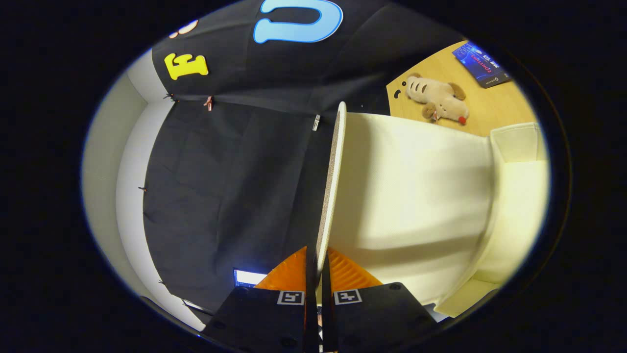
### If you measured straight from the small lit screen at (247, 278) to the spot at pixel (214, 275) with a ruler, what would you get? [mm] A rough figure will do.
Between the small lit screen at (247, 278) and the spot at pixel (214, 275), the distance is 225 mm.

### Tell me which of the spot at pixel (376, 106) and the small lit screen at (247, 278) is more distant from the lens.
Between the spot at pixel (376, 106) and the small lit screen at (247, 278), the one lying at greater depth is the spot at pixel (376, 106).

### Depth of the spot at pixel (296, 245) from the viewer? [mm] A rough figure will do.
The spot at pixel (296, 245) appears at a camera distance of 774 mm.

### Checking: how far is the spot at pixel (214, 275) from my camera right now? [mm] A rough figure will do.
Seen from the camera, the spot at pixel (214, 275) lies at a depth of 616 mm.

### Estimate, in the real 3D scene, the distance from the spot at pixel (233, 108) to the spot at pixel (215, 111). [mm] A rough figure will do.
The distance of the spot at pixel (233, 108) from the spot at pixel (215, 111) is about 118 mm.

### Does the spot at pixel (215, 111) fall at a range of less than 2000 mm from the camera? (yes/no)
yes

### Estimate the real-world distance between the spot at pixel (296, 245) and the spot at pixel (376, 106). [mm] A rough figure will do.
A string stretched from the spot at pixel (296, 245) to the spot at pixel (376, 106) would measure 975 mm.

